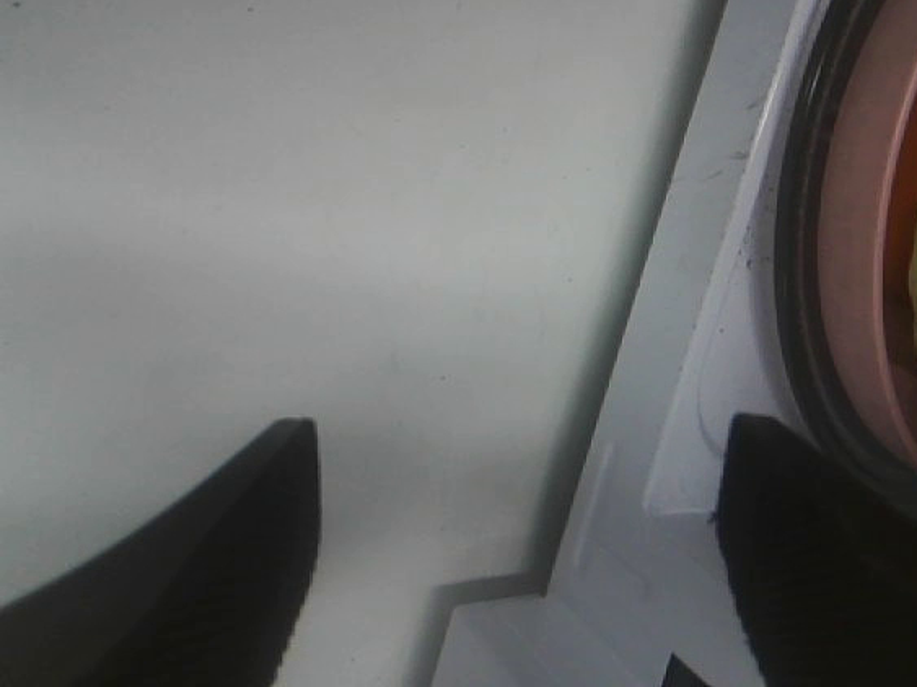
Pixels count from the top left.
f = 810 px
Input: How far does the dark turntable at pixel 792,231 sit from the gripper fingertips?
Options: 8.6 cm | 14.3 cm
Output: 14.3 cm
